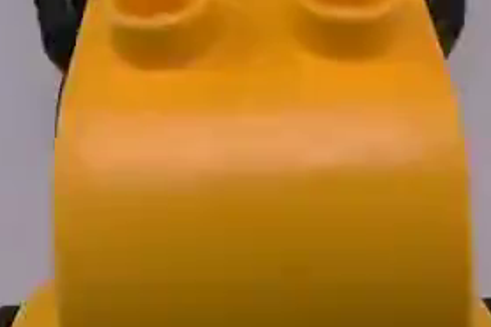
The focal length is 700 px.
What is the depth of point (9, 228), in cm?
12.1
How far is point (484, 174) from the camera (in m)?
0.132
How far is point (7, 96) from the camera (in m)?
0.142
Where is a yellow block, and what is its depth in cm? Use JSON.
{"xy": [262, 179], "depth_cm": 5.4}
